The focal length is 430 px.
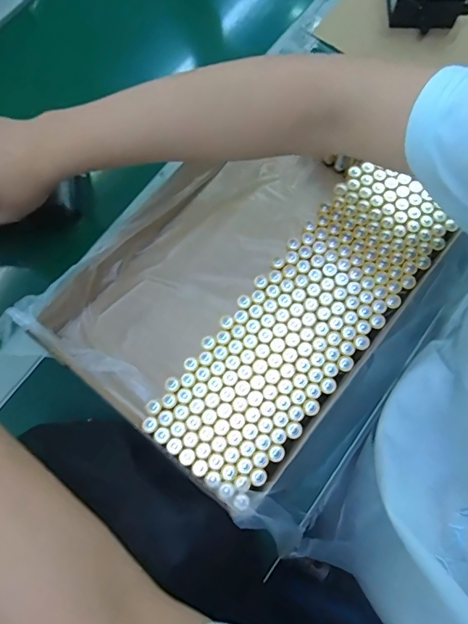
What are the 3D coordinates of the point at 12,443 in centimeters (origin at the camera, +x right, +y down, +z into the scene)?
(-14.6, 8.8, 29.1)

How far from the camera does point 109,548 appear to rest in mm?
274

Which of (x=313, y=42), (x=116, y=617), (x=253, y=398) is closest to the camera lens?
(x=116, y=617)

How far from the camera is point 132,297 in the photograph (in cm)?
44.7

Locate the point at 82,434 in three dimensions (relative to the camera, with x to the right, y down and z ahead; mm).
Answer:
(-137, 113, 397)

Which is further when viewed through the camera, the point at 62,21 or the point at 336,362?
the point at 62,21

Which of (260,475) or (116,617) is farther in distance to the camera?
(260,475)

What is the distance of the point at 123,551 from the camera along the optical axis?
0.285m

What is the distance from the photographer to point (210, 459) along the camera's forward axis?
1.170 feet

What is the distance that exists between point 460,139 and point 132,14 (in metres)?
0.897

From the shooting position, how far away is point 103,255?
404mm

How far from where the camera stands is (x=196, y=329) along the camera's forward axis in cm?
43.8

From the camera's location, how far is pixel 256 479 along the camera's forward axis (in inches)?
13.71

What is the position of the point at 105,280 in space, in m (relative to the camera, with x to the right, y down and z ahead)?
(-0.127, -0.030, 0.437)

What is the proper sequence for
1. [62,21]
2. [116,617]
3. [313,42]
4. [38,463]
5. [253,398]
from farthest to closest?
[62,21] → [313,42] → [253,398] → [38,463] → [116,617]

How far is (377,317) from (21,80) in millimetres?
930

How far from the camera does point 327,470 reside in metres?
0.390

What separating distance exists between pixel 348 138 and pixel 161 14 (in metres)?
0.807

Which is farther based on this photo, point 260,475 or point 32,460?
point 260,475

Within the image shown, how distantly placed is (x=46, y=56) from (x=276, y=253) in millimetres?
787

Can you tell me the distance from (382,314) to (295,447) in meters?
0.140

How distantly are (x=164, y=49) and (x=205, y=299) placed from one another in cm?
80.8

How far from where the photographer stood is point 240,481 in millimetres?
349
